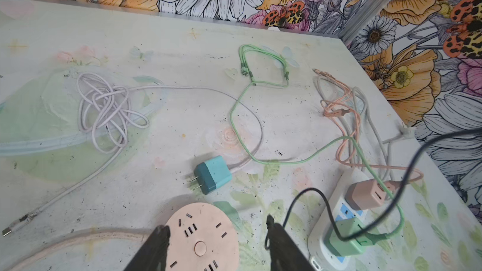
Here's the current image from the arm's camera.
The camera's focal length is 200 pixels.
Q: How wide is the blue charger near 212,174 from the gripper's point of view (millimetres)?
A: 50
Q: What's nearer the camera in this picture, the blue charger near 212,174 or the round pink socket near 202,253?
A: round pink socket
